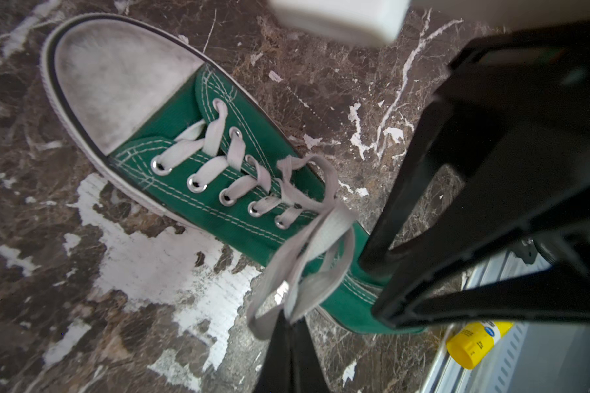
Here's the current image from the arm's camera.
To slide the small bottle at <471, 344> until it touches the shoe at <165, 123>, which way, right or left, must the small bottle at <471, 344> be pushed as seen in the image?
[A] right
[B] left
B
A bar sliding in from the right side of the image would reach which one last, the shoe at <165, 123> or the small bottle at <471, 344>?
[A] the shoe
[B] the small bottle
A
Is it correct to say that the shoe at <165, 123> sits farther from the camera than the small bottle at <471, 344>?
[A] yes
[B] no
B
